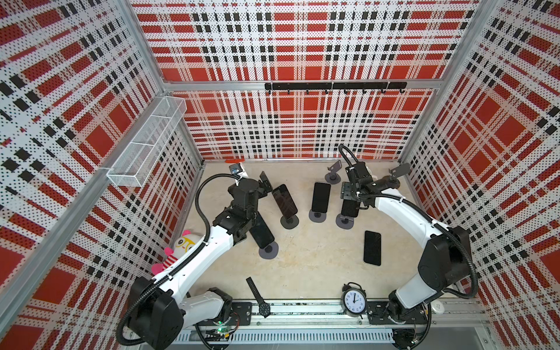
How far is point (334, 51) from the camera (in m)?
0.829
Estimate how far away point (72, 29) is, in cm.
55.7
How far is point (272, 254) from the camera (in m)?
0.894
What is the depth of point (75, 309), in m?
0.554
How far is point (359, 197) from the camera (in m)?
0.643
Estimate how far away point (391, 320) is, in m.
0.729
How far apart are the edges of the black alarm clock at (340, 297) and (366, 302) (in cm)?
9.2
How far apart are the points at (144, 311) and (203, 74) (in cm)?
84.2
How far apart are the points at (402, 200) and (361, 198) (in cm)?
11.6
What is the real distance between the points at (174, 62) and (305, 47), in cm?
52.5
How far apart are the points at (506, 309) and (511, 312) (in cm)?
1.5
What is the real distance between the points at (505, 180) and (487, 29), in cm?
51.9
